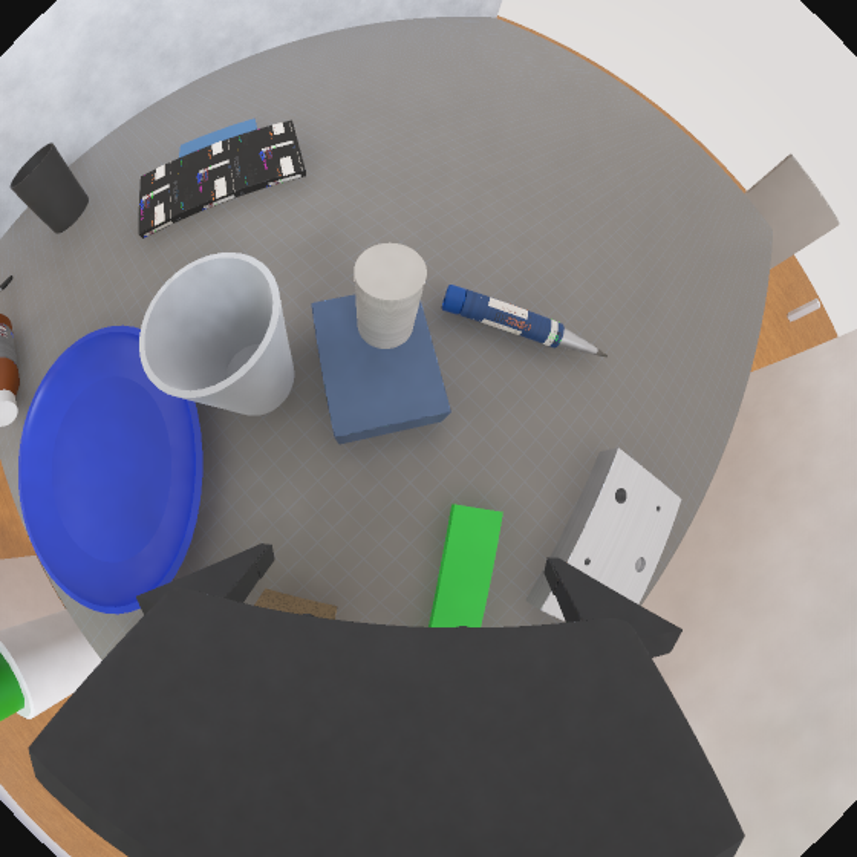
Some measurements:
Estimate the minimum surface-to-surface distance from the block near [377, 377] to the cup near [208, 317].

0.015 metres.

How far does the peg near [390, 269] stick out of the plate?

0.051 metres.

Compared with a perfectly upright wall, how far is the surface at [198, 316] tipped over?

8°.

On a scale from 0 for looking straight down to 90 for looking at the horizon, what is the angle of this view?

14°.

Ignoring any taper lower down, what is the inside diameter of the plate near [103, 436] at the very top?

0.184 metres.

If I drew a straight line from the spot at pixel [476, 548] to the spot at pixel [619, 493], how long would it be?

0.102 metres.

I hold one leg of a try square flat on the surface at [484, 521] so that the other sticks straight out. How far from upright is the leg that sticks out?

0°.

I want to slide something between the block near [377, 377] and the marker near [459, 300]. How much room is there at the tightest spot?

0.017 metres.

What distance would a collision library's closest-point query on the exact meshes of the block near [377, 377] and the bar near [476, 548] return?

0.048 metres.

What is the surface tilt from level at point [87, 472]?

0°.

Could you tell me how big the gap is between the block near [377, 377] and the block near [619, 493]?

0.104 metres.

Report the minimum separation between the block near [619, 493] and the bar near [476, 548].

0.029 metres.

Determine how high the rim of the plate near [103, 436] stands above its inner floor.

0.016 metres.

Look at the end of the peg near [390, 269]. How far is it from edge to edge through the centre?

0.031 metres.

